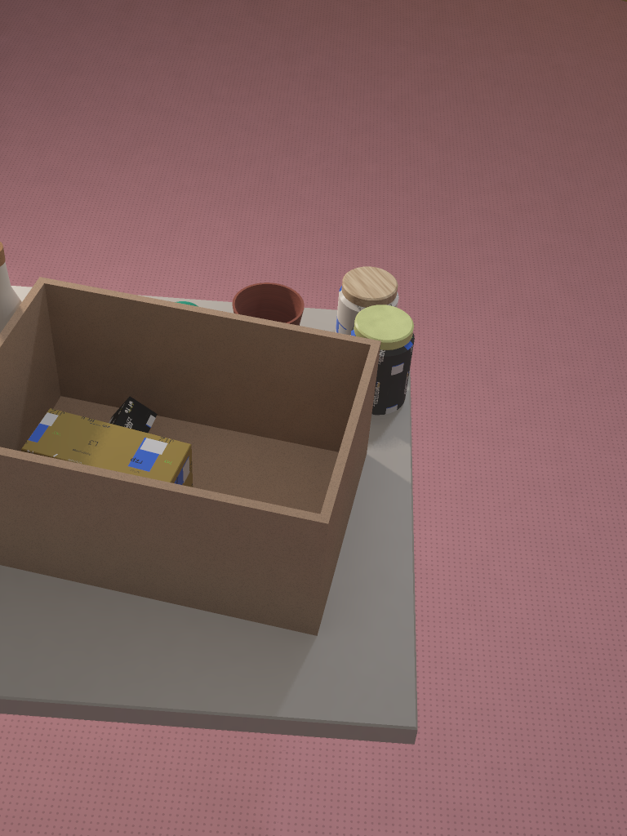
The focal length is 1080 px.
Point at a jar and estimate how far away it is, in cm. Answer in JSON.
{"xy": [391, 353], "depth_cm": 122.9}
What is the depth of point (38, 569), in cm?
109.9
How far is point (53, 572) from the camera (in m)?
1.097
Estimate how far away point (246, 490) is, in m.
1.198
